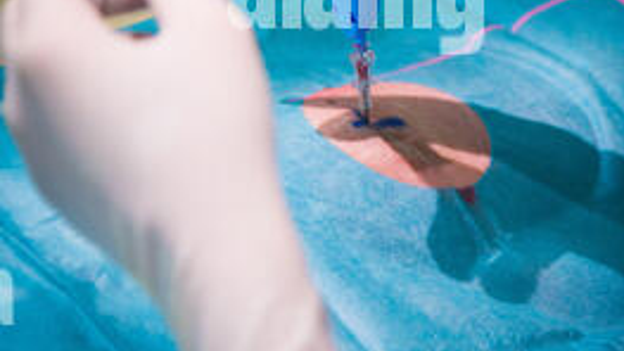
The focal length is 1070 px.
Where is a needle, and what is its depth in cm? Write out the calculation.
Position in the image: (364, 79)
Edges: (364, 43), (364, 122)
Size in the image = 122 - 43 = 79 px
Actual size ≈ 3.3 cm
Depth = focal length · actual size / size in the image = 1070 · 3.3 / 79 = 44.7 cm
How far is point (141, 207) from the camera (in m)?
0.302
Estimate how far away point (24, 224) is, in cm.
40.8
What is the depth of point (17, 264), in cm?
39.1
